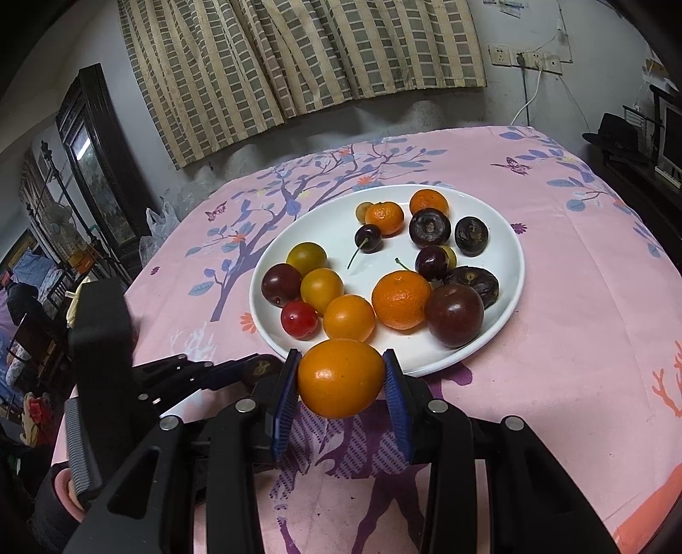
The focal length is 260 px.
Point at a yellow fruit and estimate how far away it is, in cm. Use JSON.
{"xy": [320, 285], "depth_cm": 21.4}
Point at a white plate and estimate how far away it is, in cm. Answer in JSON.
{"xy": [330, 226], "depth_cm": 32.0}
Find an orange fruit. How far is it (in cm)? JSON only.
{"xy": [342, 373], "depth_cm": 10.3}
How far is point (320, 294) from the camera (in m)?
0.21
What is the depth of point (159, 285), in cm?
38.8
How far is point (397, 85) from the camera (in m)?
0.70
